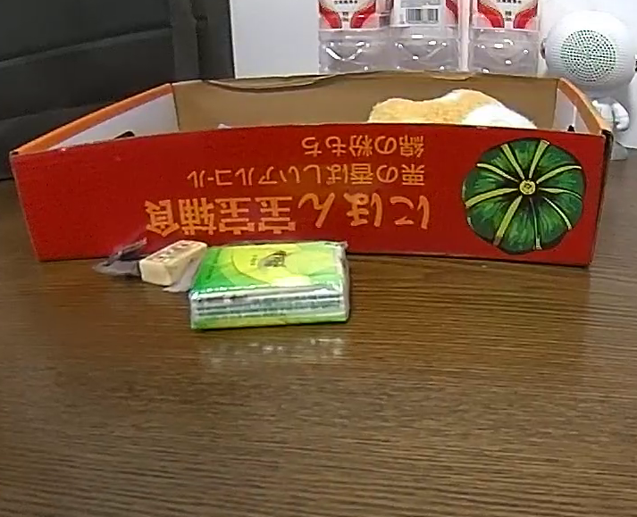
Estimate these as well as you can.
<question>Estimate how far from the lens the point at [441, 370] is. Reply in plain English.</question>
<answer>From the lens, the point at [441, 370] is about 24.5 cm away.</answer>
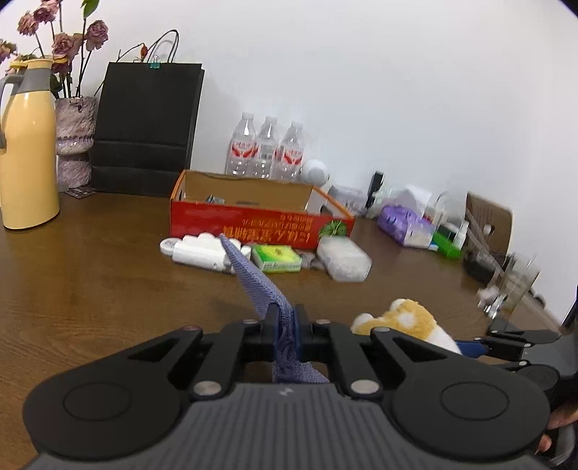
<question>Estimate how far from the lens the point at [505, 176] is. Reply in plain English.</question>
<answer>From the lens, the point at [505, 176] is about 97.8 cm away.</answer>
